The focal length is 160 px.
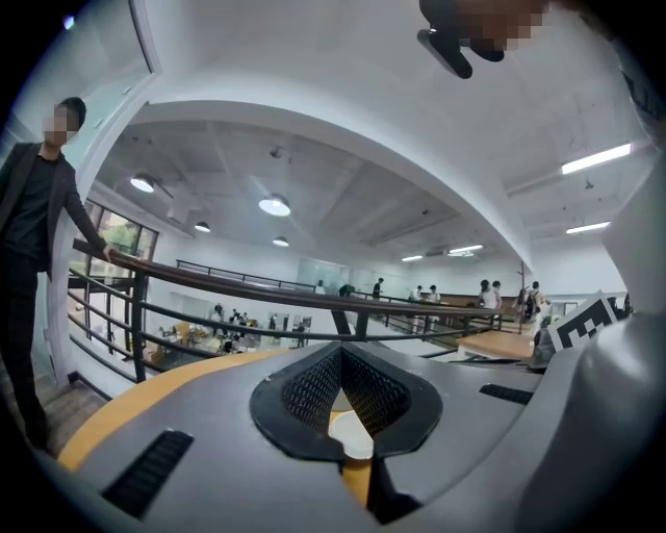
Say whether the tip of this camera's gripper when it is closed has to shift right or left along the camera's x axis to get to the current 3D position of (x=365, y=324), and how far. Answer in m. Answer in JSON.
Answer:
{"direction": "right", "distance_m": 0.162}

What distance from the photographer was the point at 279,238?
4787 millimetres

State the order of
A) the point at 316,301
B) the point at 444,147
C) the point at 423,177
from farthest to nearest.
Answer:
the point at 444,147 → the point at 423,177 → the point at 316,301

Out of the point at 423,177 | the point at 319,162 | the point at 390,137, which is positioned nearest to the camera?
the point at 390,137

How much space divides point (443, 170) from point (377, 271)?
204.76 inches

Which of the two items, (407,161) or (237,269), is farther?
(237,269)

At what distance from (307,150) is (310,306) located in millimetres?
2948

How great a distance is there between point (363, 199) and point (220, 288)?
3.850 metres

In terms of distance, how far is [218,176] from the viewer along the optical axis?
3.150m

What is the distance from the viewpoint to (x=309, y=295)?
0.809 metres

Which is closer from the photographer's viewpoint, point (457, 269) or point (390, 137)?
point (390, 137)

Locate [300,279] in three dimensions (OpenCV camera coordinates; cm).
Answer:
(-134.8, 49.3, 563.8)

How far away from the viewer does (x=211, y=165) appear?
273.9cm

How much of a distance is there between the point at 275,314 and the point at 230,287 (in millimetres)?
5615

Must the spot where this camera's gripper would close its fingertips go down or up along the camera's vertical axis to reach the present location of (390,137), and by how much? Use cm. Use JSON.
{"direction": "up", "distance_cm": 110.5}

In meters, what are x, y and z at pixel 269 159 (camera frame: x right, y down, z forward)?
(-1.411, -2.198, 2.755)

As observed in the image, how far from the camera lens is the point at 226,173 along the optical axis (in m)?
3.091

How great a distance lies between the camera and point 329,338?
841 millimetres

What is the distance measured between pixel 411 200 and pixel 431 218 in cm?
102.0

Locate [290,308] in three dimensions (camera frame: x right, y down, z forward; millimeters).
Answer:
(-1789, 1648, 5838)

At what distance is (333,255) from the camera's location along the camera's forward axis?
6.034 metres

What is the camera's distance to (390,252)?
255.24 inches

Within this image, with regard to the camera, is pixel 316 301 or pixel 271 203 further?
pixel 271 203

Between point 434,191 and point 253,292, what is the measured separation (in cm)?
174.7

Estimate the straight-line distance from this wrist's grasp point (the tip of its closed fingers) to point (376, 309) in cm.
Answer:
86.3

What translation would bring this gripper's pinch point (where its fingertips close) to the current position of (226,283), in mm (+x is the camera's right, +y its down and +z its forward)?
(-539, 31, 553)

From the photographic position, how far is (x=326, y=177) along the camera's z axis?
3210 mm
